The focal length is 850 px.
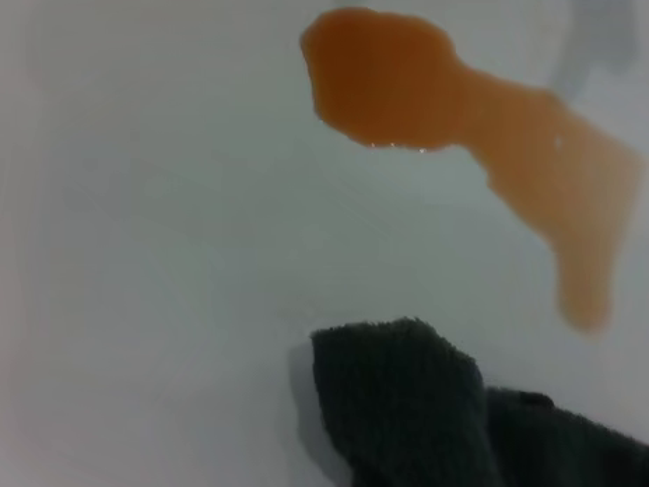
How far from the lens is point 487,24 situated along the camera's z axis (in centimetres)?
28.1

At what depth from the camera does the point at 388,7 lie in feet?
0.914

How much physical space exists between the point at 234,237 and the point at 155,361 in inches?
1.60

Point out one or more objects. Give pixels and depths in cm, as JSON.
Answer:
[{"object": "puddle", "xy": [473, 135], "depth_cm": 26.0}]

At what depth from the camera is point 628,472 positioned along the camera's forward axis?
0.202 meters

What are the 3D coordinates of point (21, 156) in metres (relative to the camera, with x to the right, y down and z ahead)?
(-0.083, -0.024, 0.234)

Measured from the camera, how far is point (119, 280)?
0.728 feet

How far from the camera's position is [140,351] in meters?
0.214

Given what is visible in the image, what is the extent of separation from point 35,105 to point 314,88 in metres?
0.081

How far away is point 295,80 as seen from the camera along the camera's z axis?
0.853 feet

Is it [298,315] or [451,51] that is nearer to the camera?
[298,315]

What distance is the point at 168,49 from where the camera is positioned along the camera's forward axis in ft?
0.847

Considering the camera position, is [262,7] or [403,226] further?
[262,7]

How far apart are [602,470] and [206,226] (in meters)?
0.117

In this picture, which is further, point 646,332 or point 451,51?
point 451,51

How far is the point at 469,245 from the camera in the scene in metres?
0.242

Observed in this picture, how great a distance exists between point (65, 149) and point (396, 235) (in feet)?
0.315

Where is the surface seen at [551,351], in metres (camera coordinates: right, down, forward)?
(0.061, 0.029, 0.231)
